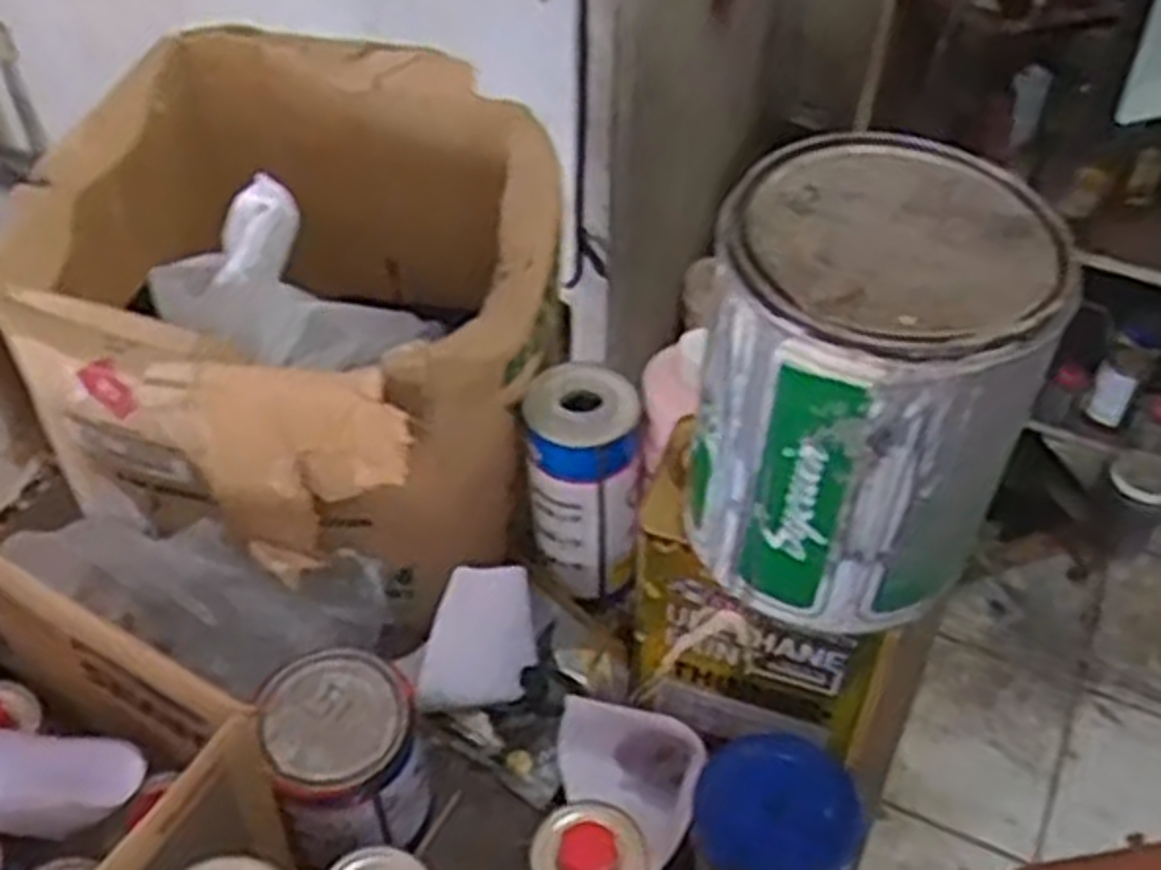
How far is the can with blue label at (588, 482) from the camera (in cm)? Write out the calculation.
Edges: (581, 363), (581, 600)
True span ~ 17.9 cm
Span in pixels = 600 - 363 = 237 px
Focal length ~ 1190 px
Depth = focal length * true span / span in pixels = 1190 * 17.9 / 237 = 89.9 cm
